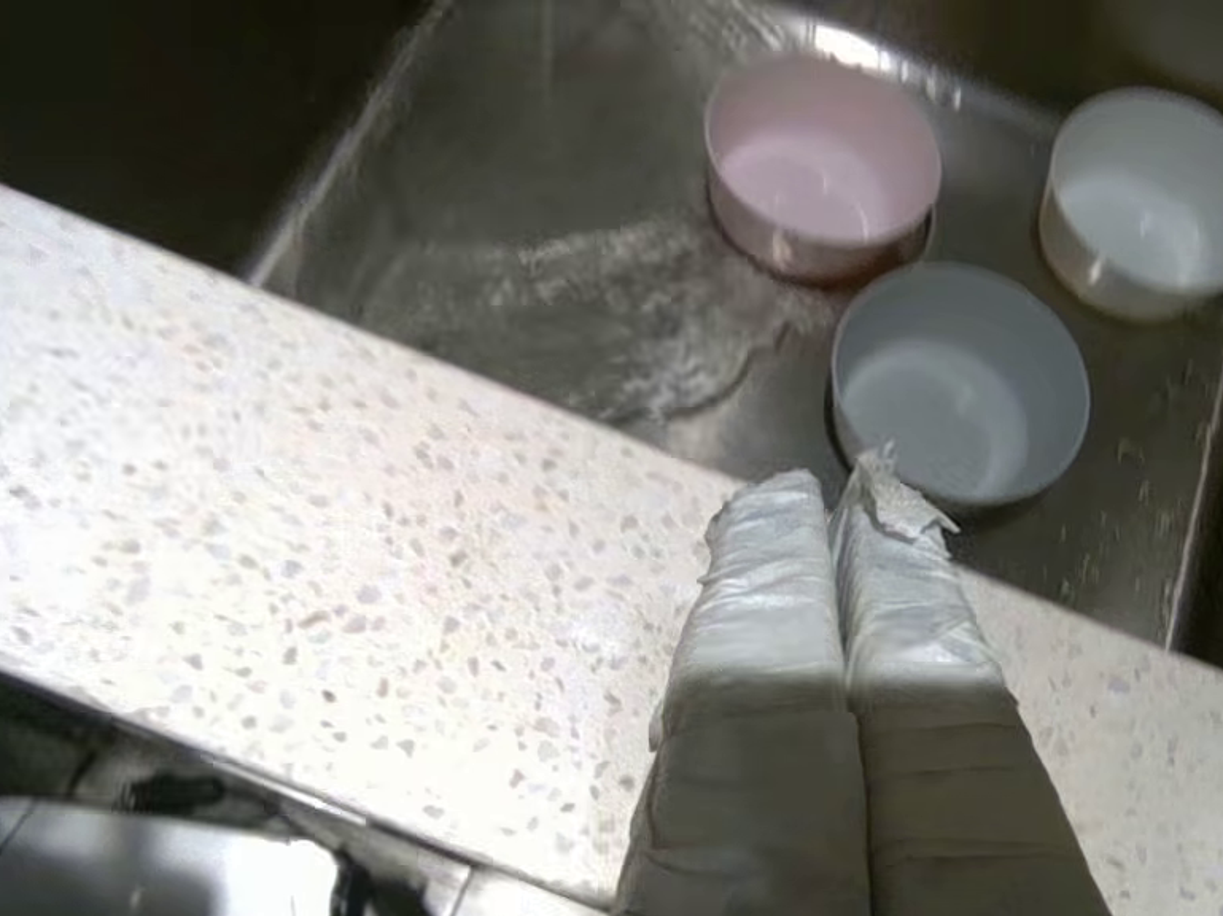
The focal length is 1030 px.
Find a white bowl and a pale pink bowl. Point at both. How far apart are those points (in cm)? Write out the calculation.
White bowl: at (1163, 196), depth ~ 53.5 cm
Pale pink bowl: at (824, 156), depth ~ 53.5 cm
Difference across the image ~ 18.0 cm
Depth difference = 53.5 - 53.5 = 0.0 cm
Distance = sqrt(difference across the image**2 + depth difference**2) = sqrt(18.0**2 + 0.0**2) = 18.0 cm
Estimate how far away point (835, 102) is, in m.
0.530
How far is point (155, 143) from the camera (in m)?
0.396
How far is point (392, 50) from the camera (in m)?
0.527
